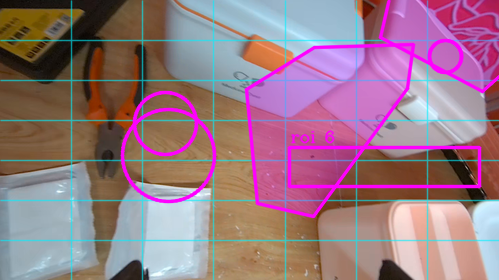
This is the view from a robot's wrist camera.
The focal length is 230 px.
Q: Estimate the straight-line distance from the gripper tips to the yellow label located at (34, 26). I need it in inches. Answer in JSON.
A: {"value_in": 12.8}
